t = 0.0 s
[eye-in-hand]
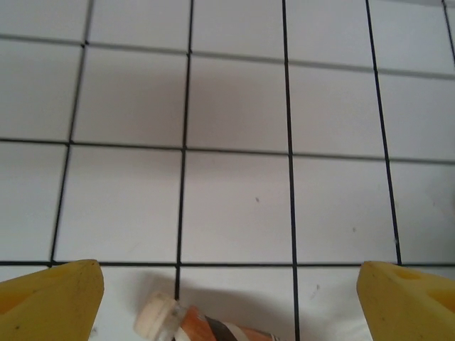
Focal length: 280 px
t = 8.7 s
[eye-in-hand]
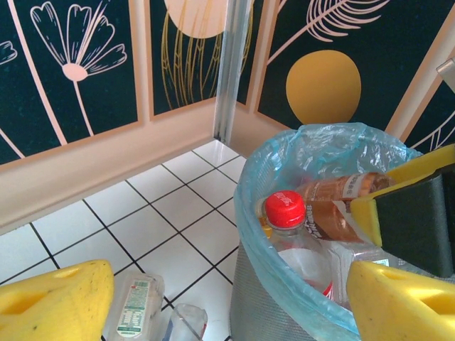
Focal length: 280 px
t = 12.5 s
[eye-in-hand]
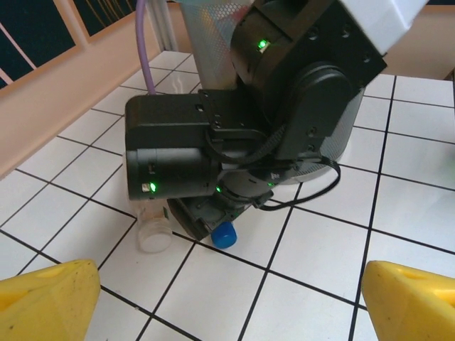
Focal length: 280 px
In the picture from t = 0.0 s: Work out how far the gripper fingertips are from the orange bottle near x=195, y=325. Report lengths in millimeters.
122
